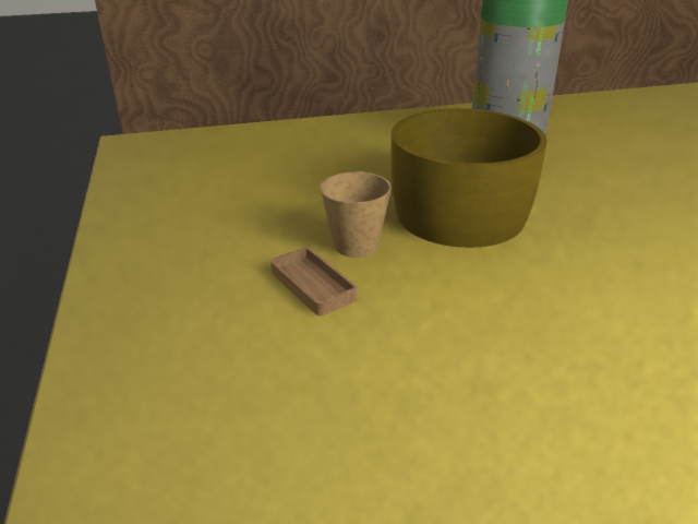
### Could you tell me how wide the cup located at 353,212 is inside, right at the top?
~47 millimetres.

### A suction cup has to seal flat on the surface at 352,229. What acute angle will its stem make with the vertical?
~79°.

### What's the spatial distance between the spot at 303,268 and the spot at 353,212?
~54 millimetres.

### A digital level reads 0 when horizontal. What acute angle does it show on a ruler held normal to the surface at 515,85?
~0°.

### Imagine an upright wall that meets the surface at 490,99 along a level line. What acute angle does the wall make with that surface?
~0°.

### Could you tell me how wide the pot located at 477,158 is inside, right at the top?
~107 millimetres.

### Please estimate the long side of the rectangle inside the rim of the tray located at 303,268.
~60 millimetres.

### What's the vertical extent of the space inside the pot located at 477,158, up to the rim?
~64 millimetres.

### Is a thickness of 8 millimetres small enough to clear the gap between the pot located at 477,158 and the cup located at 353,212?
Yes.

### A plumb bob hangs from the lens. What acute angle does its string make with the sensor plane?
~33°.

